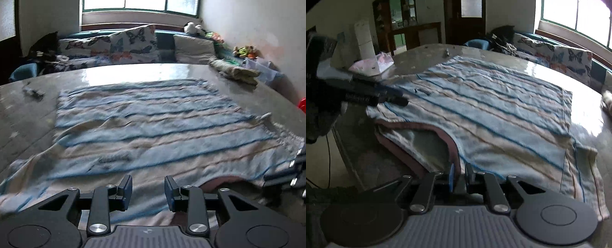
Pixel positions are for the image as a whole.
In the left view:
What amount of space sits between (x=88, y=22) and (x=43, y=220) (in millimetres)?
2853

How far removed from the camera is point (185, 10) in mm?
2647

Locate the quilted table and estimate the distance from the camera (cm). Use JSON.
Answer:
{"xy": [8, 123], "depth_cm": 28.8}

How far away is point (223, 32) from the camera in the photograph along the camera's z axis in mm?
2291

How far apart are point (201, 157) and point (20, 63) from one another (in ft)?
5.84

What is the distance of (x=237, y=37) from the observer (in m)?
2.05

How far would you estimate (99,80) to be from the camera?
49.3 centimetres

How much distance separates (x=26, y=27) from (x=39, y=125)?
2.15 metres

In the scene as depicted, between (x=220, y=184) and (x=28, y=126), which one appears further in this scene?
(x=28, y=126)

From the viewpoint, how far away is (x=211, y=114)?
14.15 inches

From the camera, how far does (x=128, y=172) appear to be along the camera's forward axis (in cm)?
21.5

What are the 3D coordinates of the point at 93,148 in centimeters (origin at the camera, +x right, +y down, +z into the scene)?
(-9.0, 3.7, 24.5)

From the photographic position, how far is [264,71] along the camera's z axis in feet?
4.97

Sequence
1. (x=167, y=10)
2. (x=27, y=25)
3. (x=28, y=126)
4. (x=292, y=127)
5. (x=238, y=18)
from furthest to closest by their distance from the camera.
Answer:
(x=167, y=10)
(x=238, y=18)
(x=27, y=25)
(x=292, y=127)
(x=28, y=126)

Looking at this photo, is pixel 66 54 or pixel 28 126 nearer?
pixel 28 126

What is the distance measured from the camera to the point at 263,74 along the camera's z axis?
5.076 ft

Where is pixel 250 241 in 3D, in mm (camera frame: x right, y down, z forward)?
(37, 43, 44)

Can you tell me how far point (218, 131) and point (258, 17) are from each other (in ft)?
7.55
